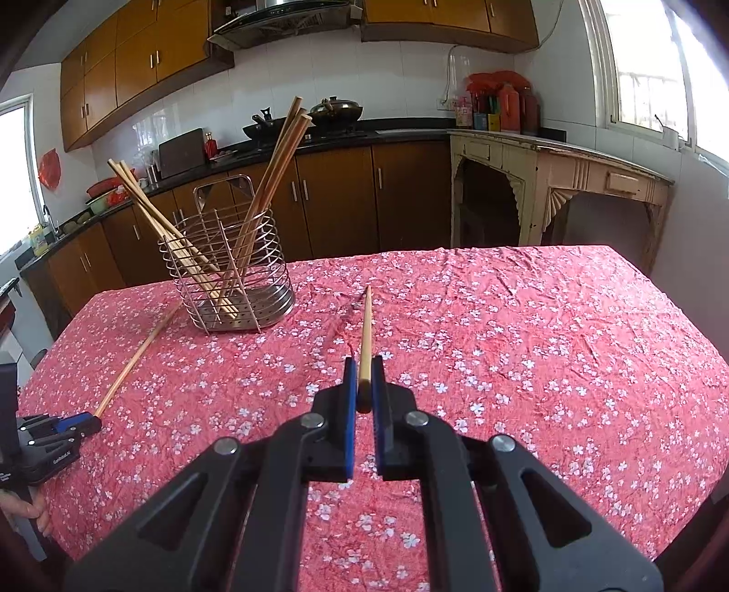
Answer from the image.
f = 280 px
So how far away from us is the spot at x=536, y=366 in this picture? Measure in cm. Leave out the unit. 22.8
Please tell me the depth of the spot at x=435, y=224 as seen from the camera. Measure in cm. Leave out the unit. 147.0
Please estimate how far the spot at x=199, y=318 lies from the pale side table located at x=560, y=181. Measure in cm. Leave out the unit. 83.8
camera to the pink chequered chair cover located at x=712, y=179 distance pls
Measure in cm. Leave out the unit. Pink chequered chair cover not visible
